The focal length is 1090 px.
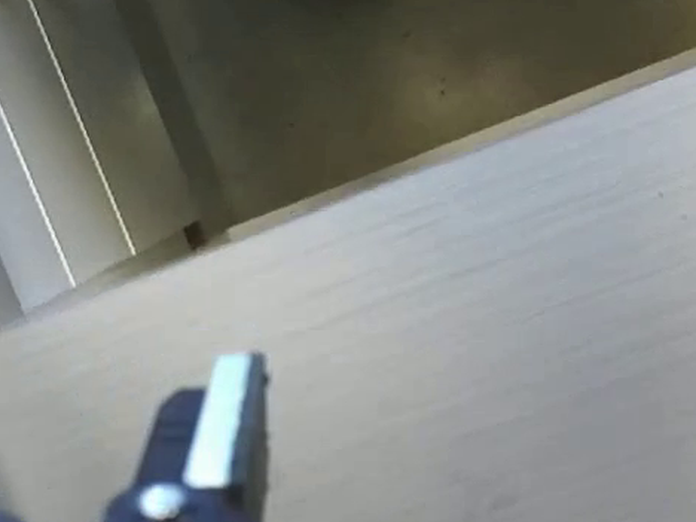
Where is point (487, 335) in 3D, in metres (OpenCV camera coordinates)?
(0.064, 0.034, 0.501)

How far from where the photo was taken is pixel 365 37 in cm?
149.9

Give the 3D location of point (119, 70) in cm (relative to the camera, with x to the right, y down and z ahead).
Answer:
(-28.2, -23.5, 135.5)

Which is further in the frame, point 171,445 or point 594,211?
point 594,211

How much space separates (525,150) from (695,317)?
108mm

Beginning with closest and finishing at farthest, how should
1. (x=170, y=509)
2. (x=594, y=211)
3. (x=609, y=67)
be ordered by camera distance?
1. (x=170, y=509)
2. (x=594, y=211)
3. (x=609, y=67)

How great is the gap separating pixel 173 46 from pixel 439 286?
109.0 centimetres

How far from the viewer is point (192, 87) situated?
1.510m

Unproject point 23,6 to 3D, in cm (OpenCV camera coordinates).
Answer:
(-27.7, -21.7, 93.7)

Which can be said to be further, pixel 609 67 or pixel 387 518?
pixel 609 67

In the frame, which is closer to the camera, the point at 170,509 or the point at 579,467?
the point at 170,509

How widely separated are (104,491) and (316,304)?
136 millimetres

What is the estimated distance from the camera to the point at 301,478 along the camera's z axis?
1.678 feet

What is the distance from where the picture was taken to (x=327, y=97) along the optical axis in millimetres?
1507

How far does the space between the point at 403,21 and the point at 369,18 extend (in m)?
0.047

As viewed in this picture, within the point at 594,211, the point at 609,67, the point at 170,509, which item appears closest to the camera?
the point at 170,509

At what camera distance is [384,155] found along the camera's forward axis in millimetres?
1513

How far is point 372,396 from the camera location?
1.661 ft

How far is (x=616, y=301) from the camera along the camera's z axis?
0.496 m

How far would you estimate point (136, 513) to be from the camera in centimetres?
11.3

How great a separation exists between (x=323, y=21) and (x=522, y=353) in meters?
1.070

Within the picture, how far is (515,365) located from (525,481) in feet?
0.181

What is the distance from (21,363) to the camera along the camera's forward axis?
0.515m
